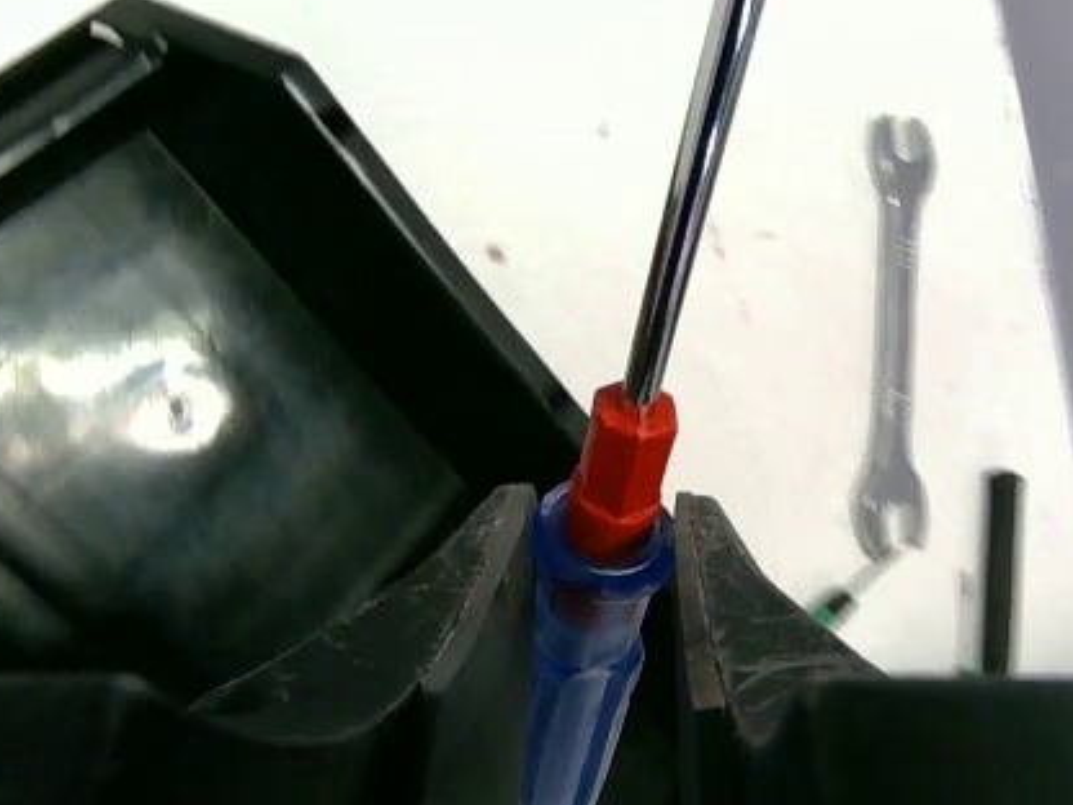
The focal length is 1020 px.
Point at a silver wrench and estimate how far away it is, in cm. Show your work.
Pixel: (888, 494)
Edges: (888, 556), (898, 123)
Size in pixels = √((898 − 888)² + (556 − 123)²) = 433 px
Actual size ≈ 22.0 cm
Distance = focal length × actual size / size in pixels = 1020 × 22.0 / 433 = 51.8 cm
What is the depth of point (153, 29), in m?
0.245
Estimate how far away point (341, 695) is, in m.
0.075
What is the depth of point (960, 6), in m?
0.572
